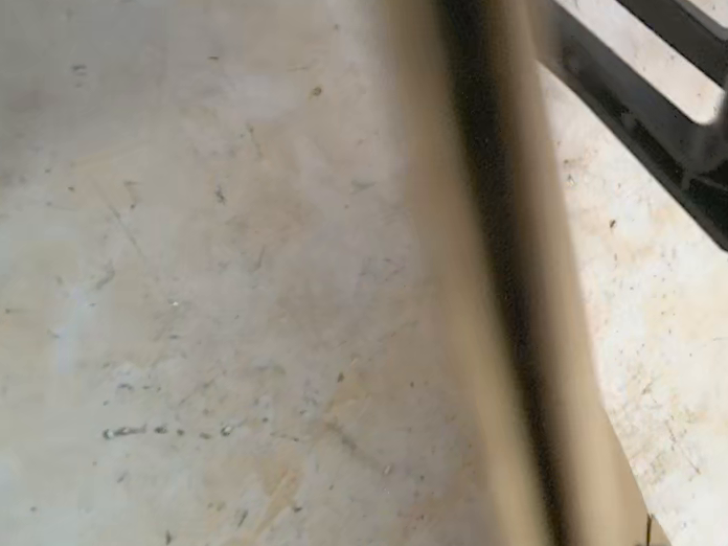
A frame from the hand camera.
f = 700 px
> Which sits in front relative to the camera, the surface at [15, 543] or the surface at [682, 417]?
the surface at [15, 543]
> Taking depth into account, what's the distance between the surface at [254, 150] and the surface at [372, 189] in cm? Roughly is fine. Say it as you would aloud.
four centimetres
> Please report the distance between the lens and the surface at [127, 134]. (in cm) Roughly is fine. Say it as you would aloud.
twenty-six centimetres
